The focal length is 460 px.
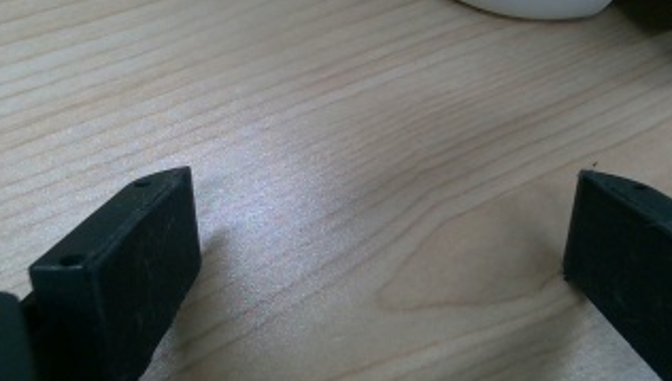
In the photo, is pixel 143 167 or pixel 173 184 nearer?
pixel 173 184

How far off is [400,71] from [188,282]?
77mm

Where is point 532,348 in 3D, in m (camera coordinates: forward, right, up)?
(0.095, 0.040, -0.032)

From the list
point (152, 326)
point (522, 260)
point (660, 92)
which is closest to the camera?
point (152, 326)

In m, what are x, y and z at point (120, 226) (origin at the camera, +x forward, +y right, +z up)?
(0.068, -0.032, -0.005)

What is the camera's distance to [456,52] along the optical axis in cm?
13.0

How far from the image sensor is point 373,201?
109 mm

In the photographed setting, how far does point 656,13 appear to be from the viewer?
13.7 cm

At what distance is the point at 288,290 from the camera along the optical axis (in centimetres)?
10.0

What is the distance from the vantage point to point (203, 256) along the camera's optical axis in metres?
0.10

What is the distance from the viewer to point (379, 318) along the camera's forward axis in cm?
9.7

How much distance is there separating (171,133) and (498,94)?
8.7cm

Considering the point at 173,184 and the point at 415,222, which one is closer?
the point at 173,184

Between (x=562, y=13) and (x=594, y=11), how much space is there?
1.1 cm

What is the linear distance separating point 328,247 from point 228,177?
3.0cm

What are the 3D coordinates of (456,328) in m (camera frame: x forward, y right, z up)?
(0.097, 0.025, -0.028)

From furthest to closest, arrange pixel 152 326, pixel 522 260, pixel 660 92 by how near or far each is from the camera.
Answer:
pixel 660 92 > pixel 522 260 > pixel 152 326

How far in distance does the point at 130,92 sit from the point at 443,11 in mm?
93

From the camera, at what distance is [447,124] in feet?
0.39

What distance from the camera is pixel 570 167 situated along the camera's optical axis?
113mm

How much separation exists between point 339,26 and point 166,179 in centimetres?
7.5

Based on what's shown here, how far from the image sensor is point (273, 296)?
0.10 metres
